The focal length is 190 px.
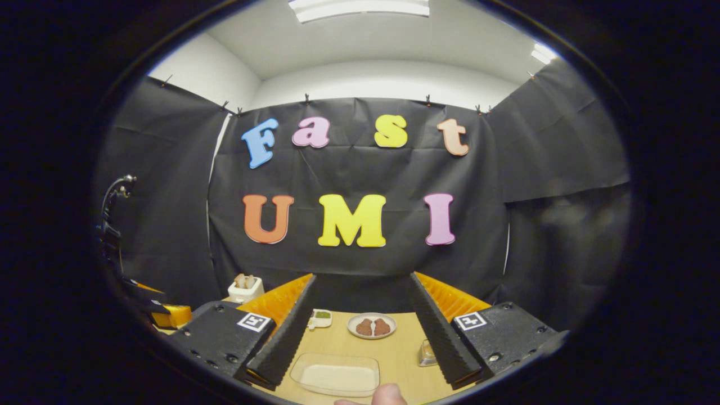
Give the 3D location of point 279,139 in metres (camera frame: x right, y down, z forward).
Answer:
(-0.498, -0.466, 0.956)

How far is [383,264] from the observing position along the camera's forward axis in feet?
2.841

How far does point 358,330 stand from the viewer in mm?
553

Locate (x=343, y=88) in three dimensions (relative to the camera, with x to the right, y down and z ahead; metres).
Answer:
(-0.168, -1.302, 1.378)

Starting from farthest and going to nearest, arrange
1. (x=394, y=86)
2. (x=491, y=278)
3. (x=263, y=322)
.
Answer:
(x=394, y=86) → (x=491, y=278) → (x=263, y=322)

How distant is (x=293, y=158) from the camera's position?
3.101ft

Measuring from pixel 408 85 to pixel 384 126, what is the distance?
3.060ft

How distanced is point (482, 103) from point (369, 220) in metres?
1.828

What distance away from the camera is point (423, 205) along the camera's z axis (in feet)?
3.013

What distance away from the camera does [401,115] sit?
984 mm

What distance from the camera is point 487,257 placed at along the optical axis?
81.1 centimetres

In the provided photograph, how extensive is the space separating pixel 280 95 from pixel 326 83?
51.5 cm

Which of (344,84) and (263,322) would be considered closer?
(263,322)

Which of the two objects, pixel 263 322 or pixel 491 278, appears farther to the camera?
pixel 491 278

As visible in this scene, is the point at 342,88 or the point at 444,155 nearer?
the point at 444,155

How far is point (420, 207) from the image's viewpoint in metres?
0.918

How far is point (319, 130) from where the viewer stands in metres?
0.962

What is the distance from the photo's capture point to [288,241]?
0.884 meters

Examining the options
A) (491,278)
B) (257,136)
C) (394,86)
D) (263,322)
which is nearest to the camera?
(263,322)

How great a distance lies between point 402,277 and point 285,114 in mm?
1327

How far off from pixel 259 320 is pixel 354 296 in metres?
0.909

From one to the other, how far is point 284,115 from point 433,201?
43.82 inches

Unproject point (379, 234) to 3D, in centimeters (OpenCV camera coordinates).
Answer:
(9.5, 16.0, 90.3)
